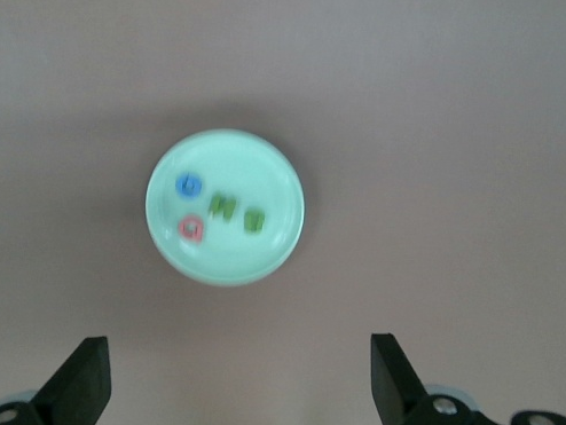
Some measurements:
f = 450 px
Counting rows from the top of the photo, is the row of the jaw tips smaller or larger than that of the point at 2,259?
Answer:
larger
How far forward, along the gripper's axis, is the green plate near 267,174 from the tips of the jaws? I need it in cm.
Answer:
40.7 cm
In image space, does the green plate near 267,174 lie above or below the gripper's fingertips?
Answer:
above
